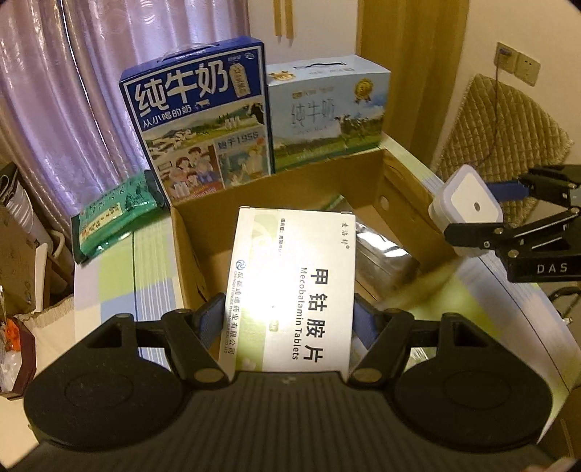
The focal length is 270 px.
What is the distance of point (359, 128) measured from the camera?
0.551 m

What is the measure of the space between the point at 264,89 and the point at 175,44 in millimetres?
873

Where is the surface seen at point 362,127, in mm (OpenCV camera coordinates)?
(161, -230, 552)

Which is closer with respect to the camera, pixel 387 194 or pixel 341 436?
pixel 341 436

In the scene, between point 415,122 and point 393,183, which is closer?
point 393,183

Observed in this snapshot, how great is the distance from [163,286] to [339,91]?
47.1 centimetres

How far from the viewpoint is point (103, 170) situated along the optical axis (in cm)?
117.7

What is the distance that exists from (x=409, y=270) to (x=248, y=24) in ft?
4.309

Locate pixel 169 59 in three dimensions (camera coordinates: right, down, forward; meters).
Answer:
(-0.182, -0.260, 0.318)

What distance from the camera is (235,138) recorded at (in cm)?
45.1

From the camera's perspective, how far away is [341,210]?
1.417ft

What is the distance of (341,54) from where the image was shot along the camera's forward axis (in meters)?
0.558

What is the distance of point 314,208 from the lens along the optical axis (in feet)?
1.451

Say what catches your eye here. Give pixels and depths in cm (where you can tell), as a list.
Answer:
- tabletop (120, 276): 41.1 cm
- silvery packet (381, 254): 36.6 cm
- open cardboard box (367, 170): 41.8 cm
- white tablet box (290, 287)

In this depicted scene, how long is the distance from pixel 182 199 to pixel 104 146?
1.017m

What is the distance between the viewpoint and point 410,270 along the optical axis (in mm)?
345

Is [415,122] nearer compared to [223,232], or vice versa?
[223,232]

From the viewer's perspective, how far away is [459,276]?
396 millimetres
